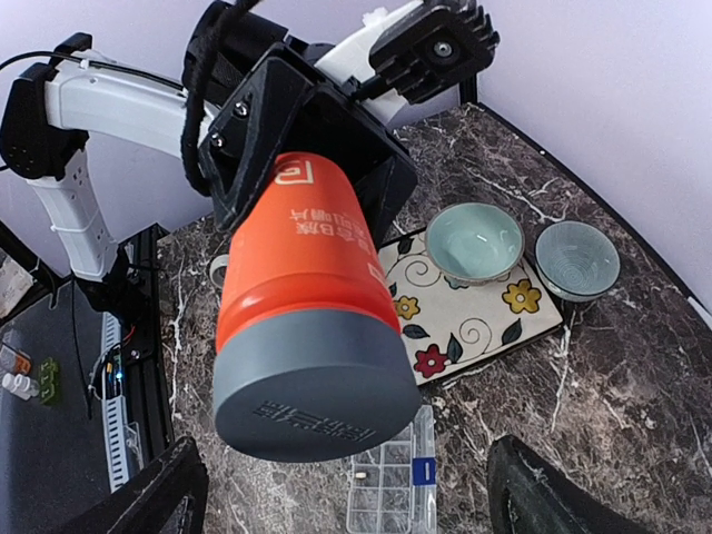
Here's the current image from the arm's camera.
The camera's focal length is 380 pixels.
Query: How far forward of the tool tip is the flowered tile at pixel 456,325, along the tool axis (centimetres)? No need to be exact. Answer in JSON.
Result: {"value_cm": 31}
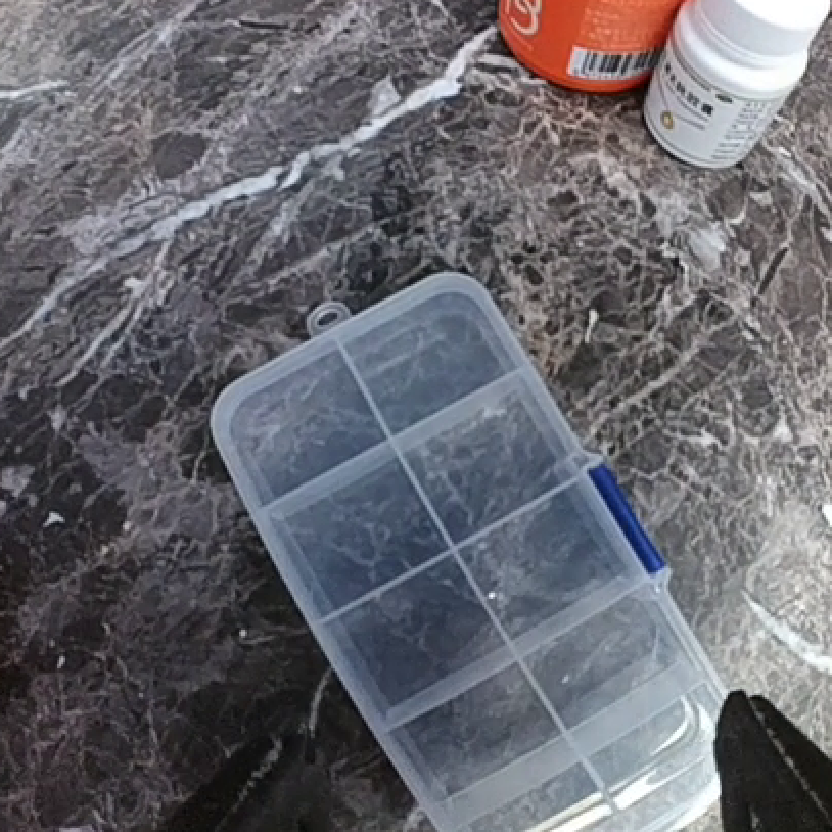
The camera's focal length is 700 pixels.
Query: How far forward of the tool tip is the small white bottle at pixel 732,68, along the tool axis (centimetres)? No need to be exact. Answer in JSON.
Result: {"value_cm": 10}
